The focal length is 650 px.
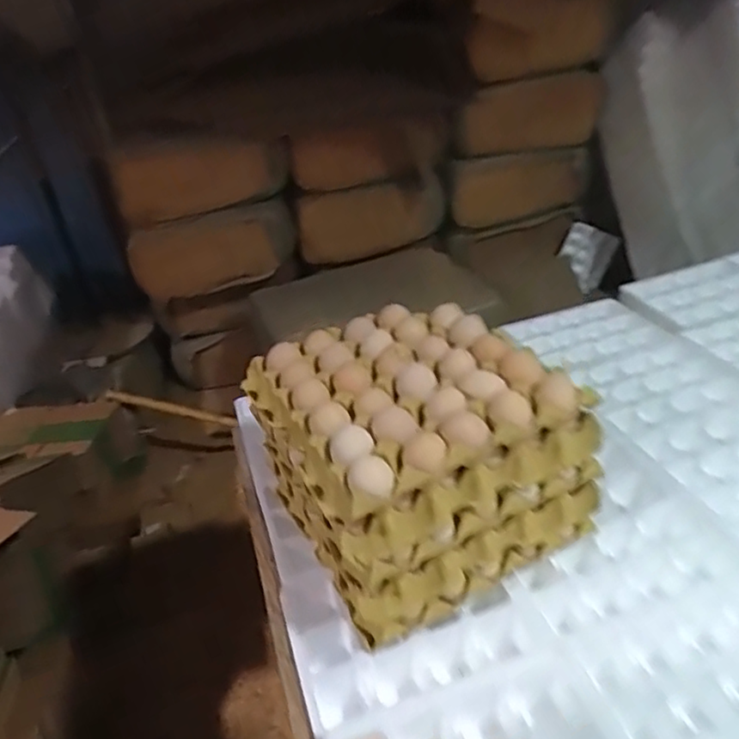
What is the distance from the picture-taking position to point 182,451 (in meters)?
2.15

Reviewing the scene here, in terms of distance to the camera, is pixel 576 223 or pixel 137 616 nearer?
pixel 137 616

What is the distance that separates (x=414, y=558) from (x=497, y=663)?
144 millimetres

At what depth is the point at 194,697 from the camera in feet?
5.61

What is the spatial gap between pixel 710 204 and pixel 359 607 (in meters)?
1.95

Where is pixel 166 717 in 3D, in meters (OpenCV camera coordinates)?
(-0.531, 0.910, 1.691)

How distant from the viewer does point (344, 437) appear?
0.59 metres

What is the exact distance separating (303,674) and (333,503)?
0.607ft

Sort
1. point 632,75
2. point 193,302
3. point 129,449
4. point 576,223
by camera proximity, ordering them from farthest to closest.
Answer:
point 576,223, point 632,75, point 193,302, point 129,449

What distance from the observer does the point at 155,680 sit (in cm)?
169.2

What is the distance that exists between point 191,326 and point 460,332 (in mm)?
1626

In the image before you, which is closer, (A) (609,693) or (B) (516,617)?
(A) (609,693)

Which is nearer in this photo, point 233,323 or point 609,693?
point 609,693

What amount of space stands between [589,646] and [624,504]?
204 mm

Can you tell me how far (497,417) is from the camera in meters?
0.59

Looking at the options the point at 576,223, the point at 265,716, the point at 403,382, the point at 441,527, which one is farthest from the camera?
the point at 576,223

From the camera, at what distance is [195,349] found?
227.7cm

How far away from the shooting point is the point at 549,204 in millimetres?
2518

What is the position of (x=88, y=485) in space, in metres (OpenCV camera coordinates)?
(-0.650, 0.268, 1.500)

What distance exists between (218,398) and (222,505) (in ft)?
1.97

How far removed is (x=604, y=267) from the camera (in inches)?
101.80

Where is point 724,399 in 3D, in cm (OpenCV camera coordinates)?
(52.0, 4.3, 94.8)

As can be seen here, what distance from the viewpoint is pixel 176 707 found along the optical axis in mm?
1698
